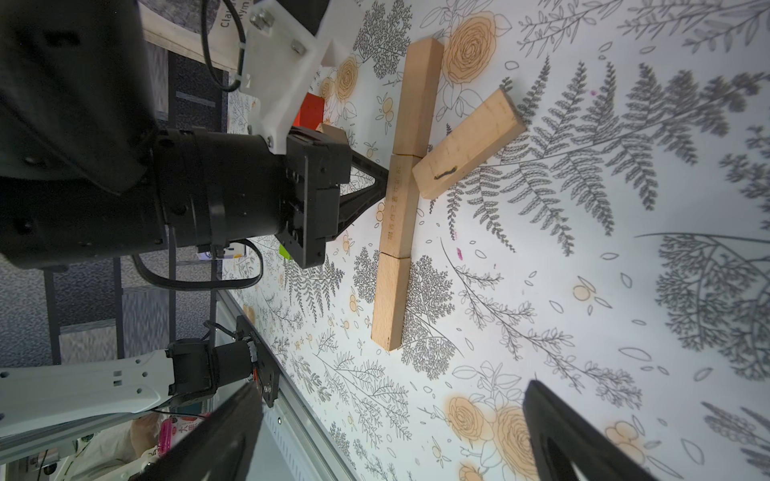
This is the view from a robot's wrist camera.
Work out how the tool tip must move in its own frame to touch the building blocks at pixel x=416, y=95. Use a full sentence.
Measured from the fingertips in the end effector's frame, the building blocks at pixel x=416, y=95 lie 18 mm to the right, 90 mm up and 159 mm forward.
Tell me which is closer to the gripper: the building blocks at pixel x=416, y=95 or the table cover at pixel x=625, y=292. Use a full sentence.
Considering the building blocks at pixel x=416, y=95 and the table cover at pixel x=625, y=292, the one nearest the gripper tips turns out to be the table cover.
